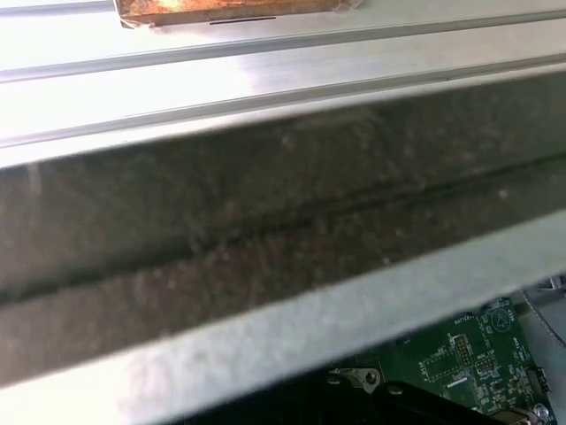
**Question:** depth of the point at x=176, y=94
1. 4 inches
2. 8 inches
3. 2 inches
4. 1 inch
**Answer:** 2

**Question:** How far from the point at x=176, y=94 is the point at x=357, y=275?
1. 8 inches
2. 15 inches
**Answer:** 1

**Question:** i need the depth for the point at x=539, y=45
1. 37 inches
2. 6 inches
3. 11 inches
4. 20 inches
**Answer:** 3

